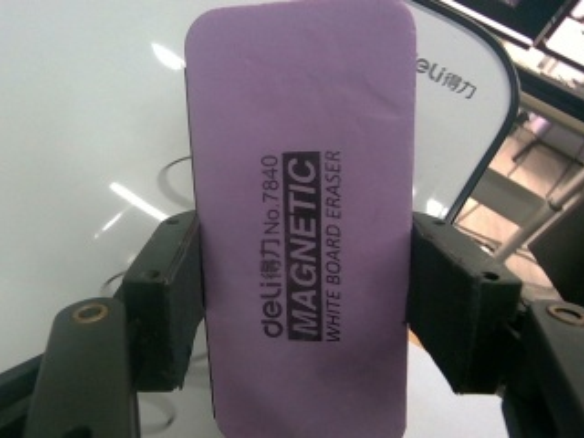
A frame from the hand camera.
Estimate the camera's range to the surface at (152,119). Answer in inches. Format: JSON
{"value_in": 5.8}
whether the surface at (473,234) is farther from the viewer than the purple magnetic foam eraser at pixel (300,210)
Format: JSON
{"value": true}
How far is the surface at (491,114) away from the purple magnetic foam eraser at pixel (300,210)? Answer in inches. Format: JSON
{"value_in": 3.8}
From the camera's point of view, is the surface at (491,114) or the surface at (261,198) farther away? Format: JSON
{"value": "surface at (491,114)"}
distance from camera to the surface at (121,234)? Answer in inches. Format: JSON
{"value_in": 5.7}
